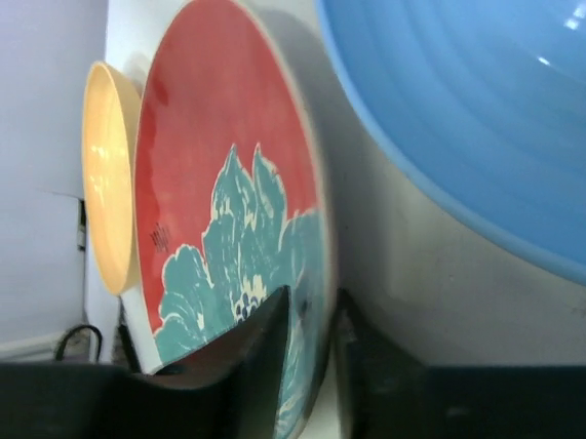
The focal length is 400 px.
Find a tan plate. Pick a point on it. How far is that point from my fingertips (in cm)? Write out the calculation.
Where the fingertips would meet: pixel (311, 297), depth ≈ 14.9 cm
Tan plate: pixel (115, 235), depth ≈ 40.1 cm
Ahead = object depth − fingertip depth = 40.1 − 14.9 = 25.2 cm
Right of the fingertips ≈ -20.8 cm
Down from the fingertips ≈ -3.4 cm
Straight-line distance = √(ahead² + right² + down²) = √(25.2² + (-20.8)² + (-3.4)²) = 32.9 cm
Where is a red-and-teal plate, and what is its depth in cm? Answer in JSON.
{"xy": [233, 225], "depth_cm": 19.1}
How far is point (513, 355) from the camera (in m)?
0.097
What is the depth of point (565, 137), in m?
0.078
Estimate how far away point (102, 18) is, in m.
0.440
